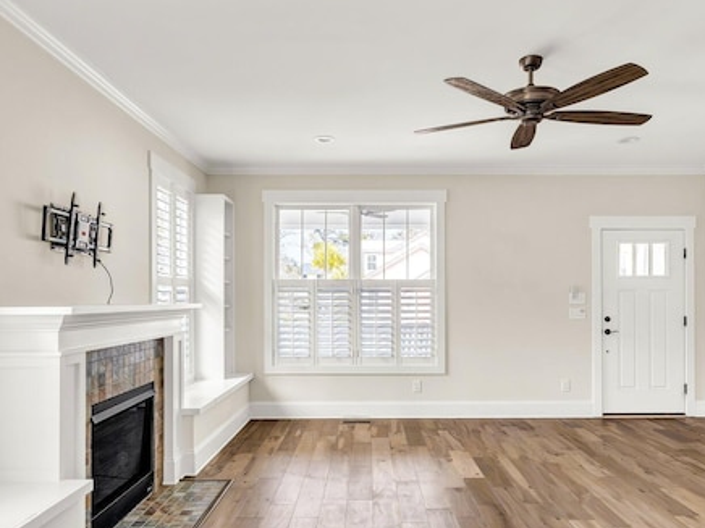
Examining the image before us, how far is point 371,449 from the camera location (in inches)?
170

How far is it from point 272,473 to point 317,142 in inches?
106

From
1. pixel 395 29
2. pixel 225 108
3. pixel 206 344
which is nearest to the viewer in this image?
pixel 395 29

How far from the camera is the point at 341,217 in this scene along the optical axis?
5.57 metres

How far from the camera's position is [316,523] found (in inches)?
115

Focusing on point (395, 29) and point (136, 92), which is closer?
point (395, 29)

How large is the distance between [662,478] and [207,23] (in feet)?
13.1

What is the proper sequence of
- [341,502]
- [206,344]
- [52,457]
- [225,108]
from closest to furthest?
[52,457]
[341,502]
[225,108]
[206,344]

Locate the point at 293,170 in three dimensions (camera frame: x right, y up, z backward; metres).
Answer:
(-0.59, 0.95, -5.51)

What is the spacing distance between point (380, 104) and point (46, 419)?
2685 mm

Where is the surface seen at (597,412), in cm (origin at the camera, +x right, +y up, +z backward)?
(252, -153, -529)

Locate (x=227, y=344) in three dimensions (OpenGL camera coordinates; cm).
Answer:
(-126, -82, -539)

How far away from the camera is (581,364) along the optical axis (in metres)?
5.34

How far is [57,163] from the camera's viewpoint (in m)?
2.93

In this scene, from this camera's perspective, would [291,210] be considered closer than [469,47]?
No

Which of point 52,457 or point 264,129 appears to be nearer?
point 52,457

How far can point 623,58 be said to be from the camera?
2892mm

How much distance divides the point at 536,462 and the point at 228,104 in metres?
3.44

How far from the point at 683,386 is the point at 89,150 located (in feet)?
18.8

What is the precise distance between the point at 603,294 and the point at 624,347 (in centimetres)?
59

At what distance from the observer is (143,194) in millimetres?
3995

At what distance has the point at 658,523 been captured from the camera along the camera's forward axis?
2826 millimetres

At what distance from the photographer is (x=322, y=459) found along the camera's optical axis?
408 cm
